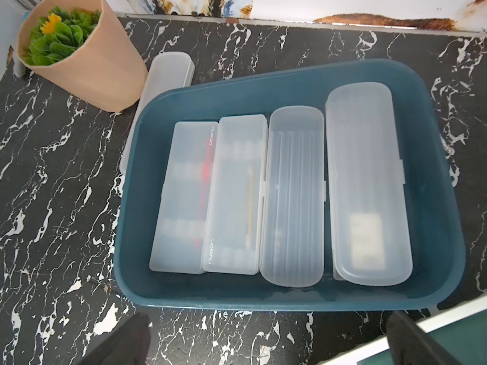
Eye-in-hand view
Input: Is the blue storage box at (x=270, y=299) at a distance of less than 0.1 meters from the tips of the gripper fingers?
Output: no
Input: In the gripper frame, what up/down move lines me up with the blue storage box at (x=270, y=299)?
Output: down: 0.114 meters
